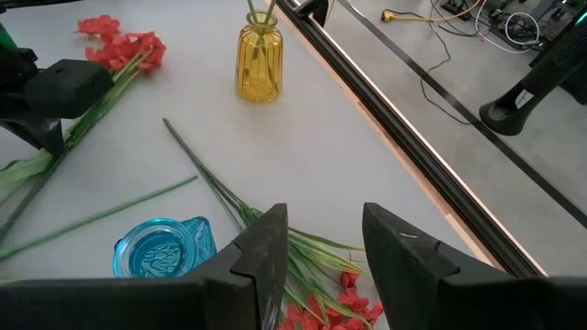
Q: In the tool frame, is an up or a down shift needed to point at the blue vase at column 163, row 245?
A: Down.
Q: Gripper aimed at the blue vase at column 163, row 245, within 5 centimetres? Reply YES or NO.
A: NO.
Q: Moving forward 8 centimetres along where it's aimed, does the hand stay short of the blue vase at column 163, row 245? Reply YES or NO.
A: NO.
